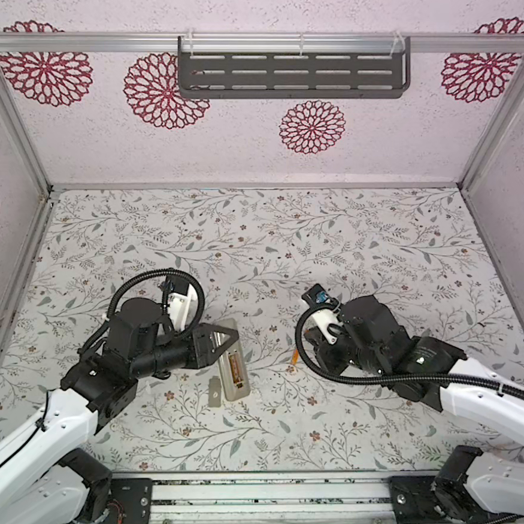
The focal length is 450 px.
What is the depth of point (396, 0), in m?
0.897
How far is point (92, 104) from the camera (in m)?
1.083
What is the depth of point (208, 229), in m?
1.143
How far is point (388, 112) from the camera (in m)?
1.113
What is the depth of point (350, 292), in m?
1.028
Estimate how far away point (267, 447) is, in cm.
81.2
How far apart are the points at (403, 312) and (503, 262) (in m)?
0.353
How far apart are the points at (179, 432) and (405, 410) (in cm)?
43.3
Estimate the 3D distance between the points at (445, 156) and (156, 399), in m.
0.963
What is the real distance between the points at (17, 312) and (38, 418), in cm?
55.1
